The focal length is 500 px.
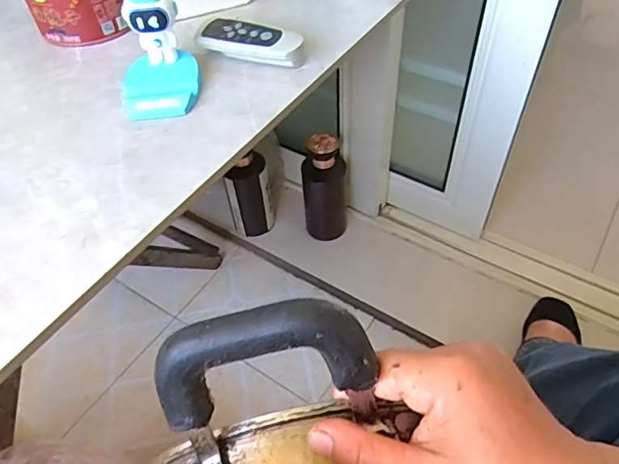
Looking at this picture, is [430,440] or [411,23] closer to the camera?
[430,440]

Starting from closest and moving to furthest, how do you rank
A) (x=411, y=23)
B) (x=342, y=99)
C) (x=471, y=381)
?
(x=471, y=381) < (x=411, y=23) < (x=342, y=99)

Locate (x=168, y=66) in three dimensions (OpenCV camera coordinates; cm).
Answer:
(-12.4, -14.5, 44.0)

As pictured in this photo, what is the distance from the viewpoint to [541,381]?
57.2 centimetres

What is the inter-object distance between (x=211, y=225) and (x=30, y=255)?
0.685 m

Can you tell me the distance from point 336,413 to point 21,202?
265 mm

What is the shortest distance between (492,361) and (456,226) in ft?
2.418

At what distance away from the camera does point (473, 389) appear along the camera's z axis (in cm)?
20.9

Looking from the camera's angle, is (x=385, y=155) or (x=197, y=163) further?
(x=385, y=155)

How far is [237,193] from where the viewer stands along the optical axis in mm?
894

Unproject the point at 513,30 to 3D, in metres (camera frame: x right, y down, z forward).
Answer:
(0.264, -0.261, 0.650)

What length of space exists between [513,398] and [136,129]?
329 millimetres

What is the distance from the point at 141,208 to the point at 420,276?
683 mm

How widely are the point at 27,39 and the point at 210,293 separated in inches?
20.98

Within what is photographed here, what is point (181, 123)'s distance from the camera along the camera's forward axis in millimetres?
403

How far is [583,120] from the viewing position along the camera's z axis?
1.244 metres

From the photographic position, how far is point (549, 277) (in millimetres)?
868

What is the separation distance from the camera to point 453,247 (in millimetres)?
939

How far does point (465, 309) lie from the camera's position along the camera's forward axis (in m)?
0.891

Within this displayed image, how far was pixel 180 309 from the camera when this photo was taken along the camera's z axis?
35.97 inches

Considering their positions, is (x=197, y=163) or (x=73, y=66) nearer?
(x=197, y=163)

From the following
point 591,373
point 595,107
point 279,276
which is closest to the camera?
point 591,373

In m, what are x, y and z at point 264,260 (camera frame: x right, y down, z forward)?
(-0.086, 0.055, 0.961)
